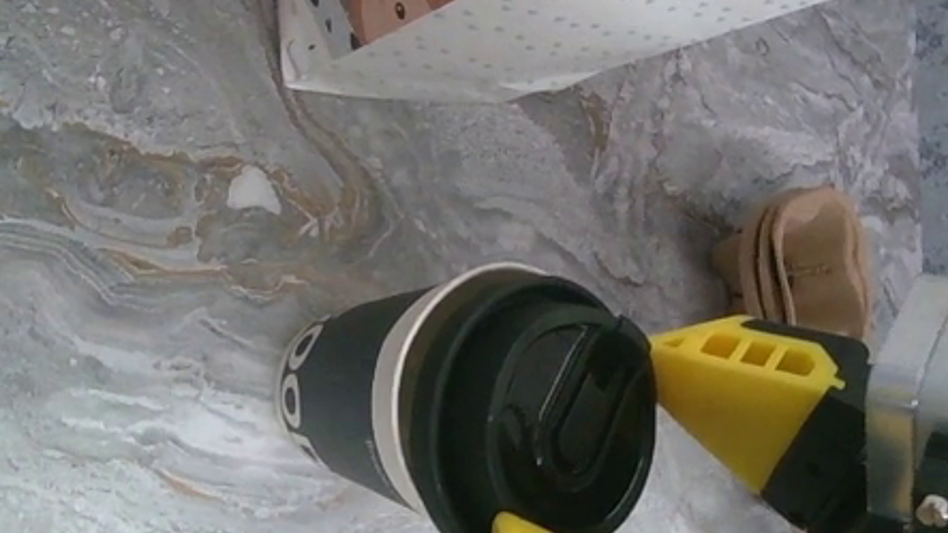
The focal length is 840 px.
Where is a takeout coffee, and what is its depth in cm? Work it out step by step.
Location: (467, 424)
Edge pixels: (408, 506), (559, 277)
Span in the image = sqrt((559 - 408)^2 + (506 - 277)^2) = 274 px
Real span: about 7.9 cm
Distance = focal length * real span / span in the image = 840 * 7.9 / 274 = 24.2 cm
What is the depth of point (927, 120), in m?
0.793
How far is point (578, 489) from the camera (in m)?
0.243
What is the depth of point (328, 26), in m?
0.300
